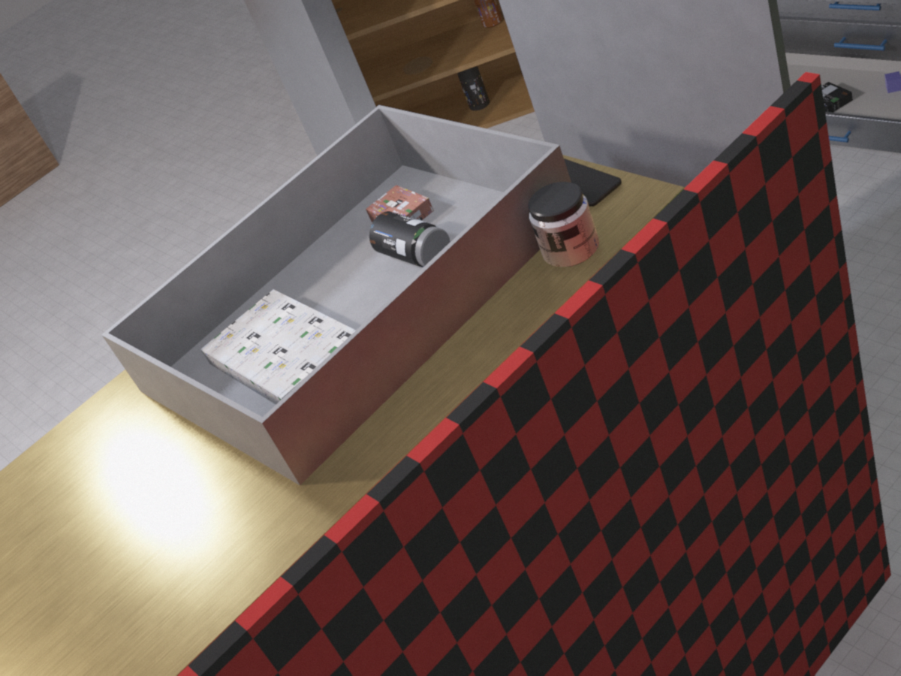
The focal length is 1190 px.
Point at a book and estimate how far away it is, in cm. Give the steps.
Location: (275, 345)
Edge pixels: (235, 379), (311, 308)
Size in pixels = √((311 − 235)² + (379 − 308)²) = 104 px
Physical size ≈ 15.3 cm
Distance from the camera = focal length × physical size / size in pixels = 1190 × 15.3 / 104 = 175.1 cm
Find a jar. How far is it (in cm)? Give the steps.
Location: (407, 238)
Edge pixels: (402, 259), (415, 218)
Size in pixels = √((415 − 402)² + (259 − 218)²) = 43 px
Physical size ≈ 6.5 cm
Distance from the camera = focal length × physical size / size in pixels = 1190 × 6.5 / 43 = 179.9 cm
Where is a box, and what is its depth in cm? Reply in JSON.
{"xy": [401, 204], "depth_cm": 190.6}
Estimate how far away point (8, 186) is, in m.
4.308
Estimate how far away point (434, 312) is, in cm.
163.1
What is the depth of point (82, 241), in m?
3.921
